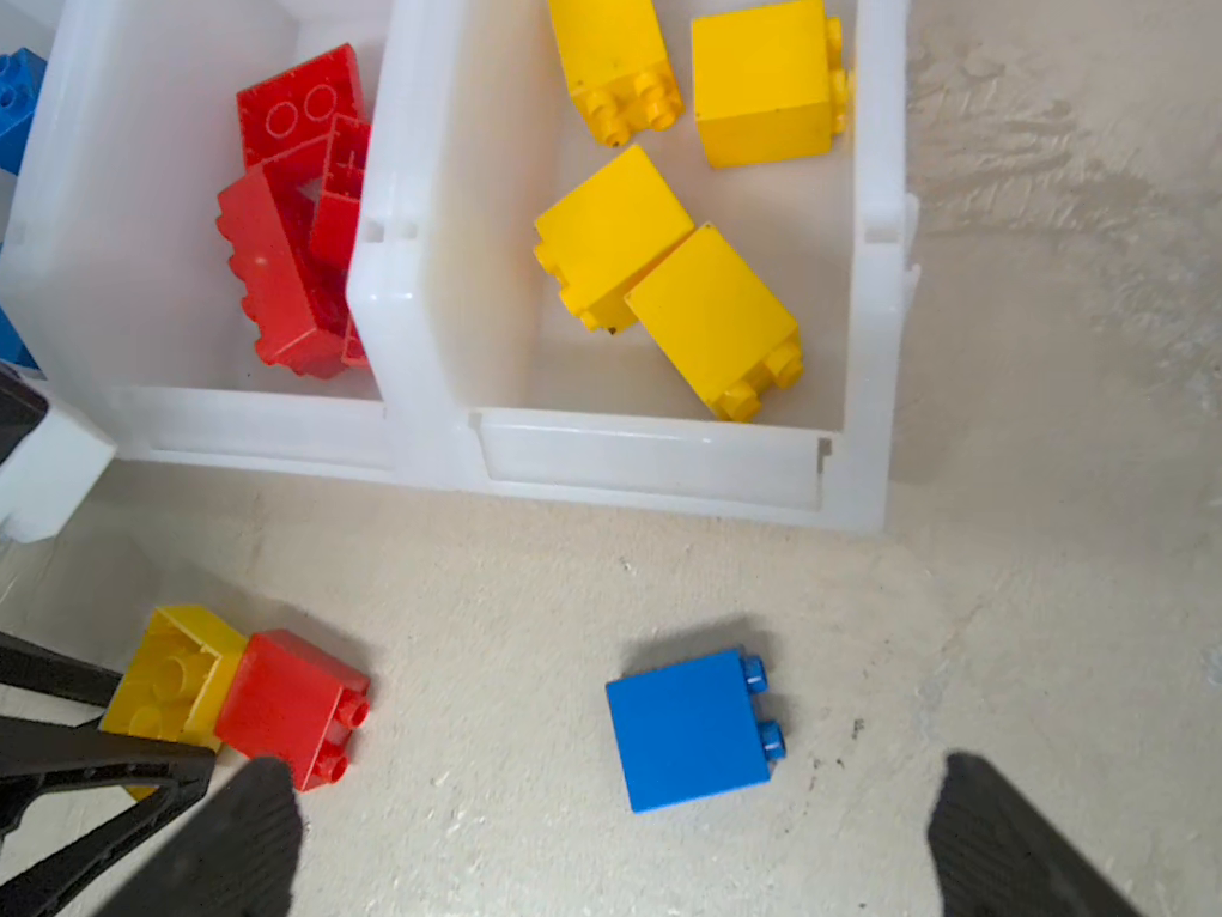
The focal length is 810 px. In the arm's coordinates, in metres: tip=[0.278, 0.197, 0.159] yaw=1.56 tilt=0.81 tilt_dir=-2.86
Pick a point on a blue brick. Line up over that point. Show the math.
Blue brick: pixel (695, 740)
Going straight down, the gripper lands at: (753, 703)
Error right in the picture ~ -0.016 m
Error up in the picture ~ -0.009 m
Picture right, in the arm's axes = (cos(yaw), sin(yaw)) = (cos(1.56), sin(1.56)) = (0.011, 1.000)
Picture up, in the arm's axes = (-sin(yaw), cos(yaw)) = (-1.000, 0.011)
Move = error right * picture right + error up * picture up = -0.016 * (0.011, 1.000) + (-0.009) * (-1.000, 0.011) = (0.009, -0.016) m
Target = tip + move = (0.278, 0.197) + (0.009, -0.016) = (0.287, 0.181) m
Distance to move = sqrt(0.009**2 + (-0.016)**2) = 0.018 m
Lined up already (within 0.02 m)? 0.018 < 0.02, so yes
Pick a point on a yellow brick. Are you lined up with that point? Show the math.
Yellow brick: pixel (719, 326)
Going straight down, the gripper lands at: (753, 703)
Error right in the picture ~ -0.001 m
Error up in the picture ~ 0.091 m
Picture right, in the arm's axes = (cos(yaw), sin(yaw)) = (cos(1.56), sin(1.56)) = (0.011, 1.000)
Picture up, in the arm's axes = (-sin(yaw), cos(yaw)) = (-1.000, 0.011)
Move = error right * picture right + error up * picture up = -0.001 * (0.011, 1.000) + 0.091 * (-1.000, 0.011) = (-0.091, 0.000) m
Target = tip + move = (0.278, 0.197) + (-0.091, 0.000) = (0.187, 0.197) m
Distance to move = sqrt((-0.091)**2 + 0.000**2) = 0.091 m
Lined up (within 0.02 m)? 0.091 >= 0.02, so no
